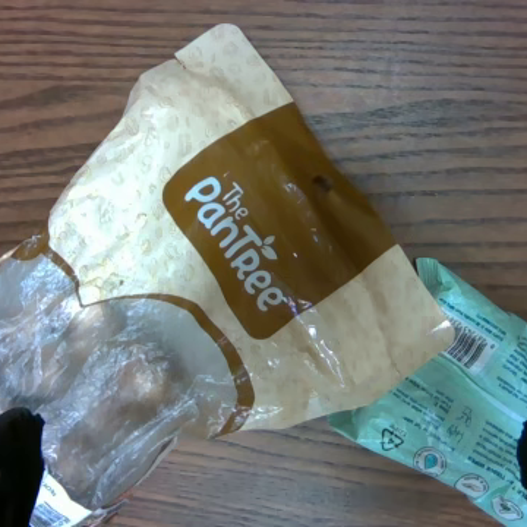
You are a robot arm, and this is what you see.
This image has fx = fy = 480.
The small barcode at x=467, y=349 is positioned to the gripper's right.
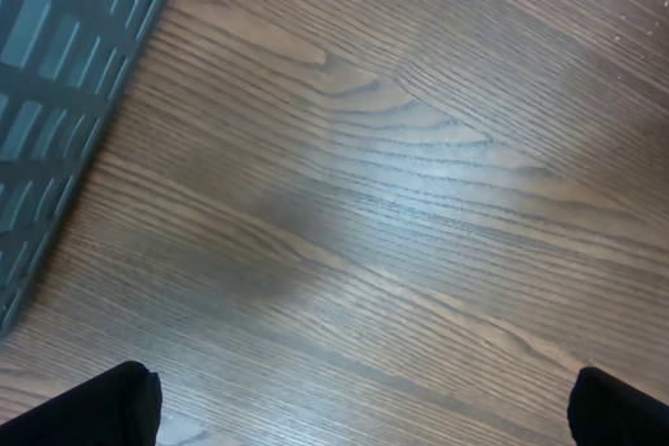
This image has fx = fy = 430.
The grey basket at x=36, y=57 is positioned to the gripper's left.
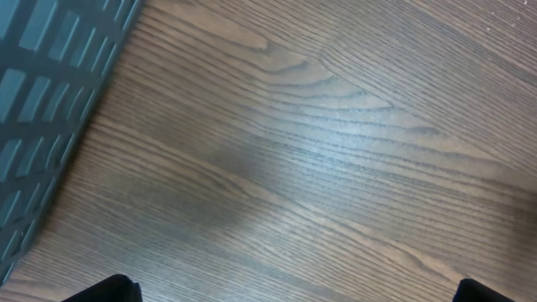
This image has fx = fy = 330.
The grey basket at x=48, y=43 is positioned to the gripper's left.
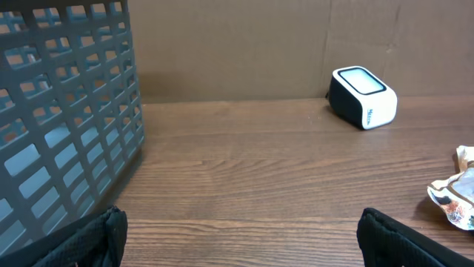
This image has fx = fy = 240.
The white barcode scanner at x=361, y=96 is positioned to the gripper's right.
